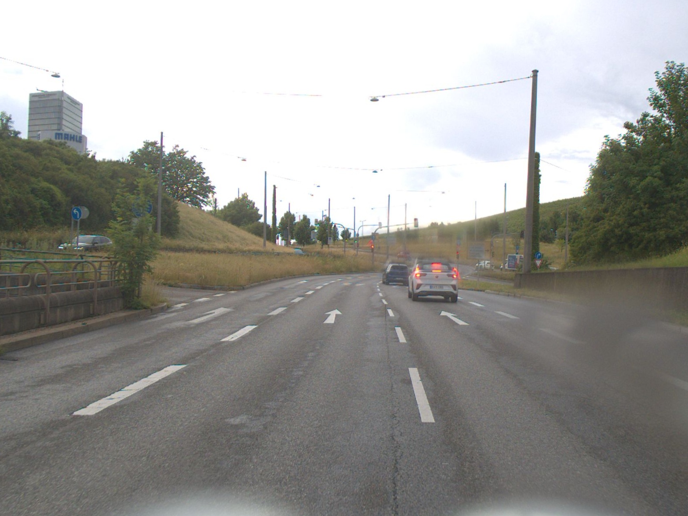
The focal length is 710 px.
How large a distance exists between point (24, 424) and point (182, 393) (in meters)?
1.79

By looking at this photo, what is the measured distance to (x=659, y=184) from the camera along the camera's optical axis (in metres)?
28.9

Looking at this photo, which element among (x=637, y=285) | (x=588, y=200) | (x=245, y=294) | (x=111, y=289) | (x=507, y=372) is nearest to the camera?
(x=507, y=372)

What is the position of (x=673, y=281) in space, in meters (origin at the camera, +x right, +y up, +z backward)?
(9.28, -0.65, -19.59)

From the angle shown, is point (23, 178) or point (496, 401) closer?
point (496, 401)

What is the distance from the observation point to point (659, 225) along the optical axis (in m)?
29.0

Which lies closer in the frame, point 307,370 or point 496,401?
point 496,401

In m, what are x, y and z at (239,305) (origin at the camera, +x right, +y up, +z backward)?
(-3.16, -1.39, -21.80)

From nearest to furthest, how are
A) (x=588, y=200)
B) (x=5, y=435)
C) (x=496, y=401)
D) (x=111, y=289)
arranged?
(x=5, y=435) < (x=496, y=401) < (x=111, y=289) < (x=588, y=200)

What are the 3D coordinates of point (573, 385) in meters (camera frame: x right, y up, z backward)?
(2.72, -1.44, -8.31)

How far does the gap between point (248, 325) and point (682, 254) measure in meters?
15.1

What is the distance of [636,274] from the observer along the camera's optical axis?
22.7 m

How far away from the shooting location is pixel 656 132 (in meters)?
32.4

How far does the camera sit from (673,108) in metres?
30.8

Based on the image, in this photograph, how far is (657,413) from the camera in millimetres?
6810

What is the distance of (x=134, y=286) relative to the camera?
18965 mm

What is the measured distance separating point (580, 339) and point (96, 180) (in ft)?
199

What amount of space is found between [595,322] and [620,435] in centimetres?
1165

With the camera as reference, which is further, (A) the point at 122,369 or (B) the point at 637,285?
(B) the point at 637,285

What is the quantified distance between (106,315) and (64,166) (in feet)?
179

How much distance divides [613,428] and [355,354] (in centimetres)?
520

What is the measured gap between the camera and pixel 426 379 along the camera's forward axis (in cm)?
880

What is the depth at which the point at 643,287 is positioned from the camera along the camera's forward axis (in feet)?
72.2
